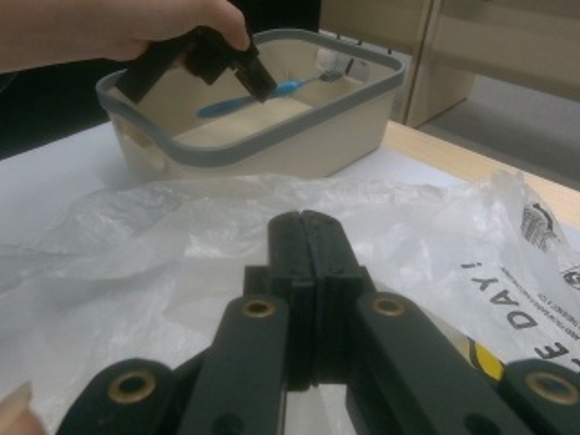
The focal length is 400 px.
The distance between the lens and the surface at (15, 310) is 10.6 inches.
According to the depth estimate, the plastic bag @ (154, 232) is 12.5 inches from the camera.
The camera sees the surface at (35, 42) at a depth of 9.0 inches.
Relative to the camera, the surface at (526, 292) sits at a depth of 10.8 inches.
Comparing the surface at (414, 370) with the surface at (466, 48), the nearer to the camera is the surface at (414, 370).
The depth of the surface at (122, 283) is 11.6 inches.
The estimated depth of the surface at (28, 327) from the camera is 10.3 inches.
